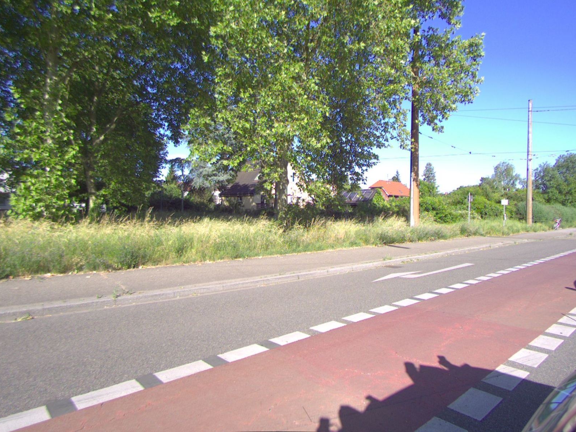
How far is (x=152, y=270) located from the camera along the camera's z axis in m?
8.07

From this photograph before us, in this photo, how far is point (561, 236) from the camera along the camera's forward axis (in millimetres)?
23226

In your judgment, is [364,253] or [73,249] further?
[364,253]

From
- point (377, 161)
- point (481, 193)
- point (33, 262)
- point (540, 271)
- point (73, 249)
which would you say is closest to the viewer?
point (33, 262)

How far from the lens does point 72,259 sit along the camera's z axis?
772cm

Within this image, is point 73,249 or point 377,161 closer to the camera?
point 73,249

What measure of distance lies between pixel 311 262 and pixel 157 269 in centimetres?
399

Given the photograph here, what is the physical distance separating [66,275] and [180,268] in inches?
92.1

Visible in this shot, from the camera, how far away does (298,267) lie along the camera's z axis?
8.98 metres

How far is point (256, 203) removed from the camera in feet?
139

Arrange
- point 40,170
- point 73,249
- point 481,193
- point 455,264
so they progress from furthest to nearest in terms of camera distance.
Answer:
1. point 481,193
2. point 40,170
3. point 455,264
4. point 73,249

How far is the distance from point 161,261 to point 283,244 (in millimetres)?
4084

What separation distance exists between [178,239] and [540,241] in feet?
62.4

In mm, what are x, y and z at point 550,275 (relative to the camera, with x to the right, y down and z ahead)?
(6301, 1370, 8764)

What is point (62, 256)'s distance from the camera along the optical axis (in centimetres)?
783

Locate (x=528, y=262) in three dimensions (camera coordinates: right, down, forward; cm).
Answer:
(741, 136, 1120)

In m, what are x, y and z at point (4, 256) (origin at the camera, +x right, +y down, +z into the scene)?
(-5.75, 0.79, 7.10)

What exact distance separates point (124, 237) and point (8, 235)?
2.35 metres

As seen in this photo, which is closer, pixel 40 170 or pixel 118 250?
pixel 118 250

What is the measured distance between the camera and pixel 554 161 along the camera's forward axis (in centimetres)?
5660

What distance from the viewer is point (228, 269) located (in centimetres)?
841

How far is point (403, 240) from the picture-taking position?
15645mm

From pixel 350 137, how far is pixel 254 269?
1129cm
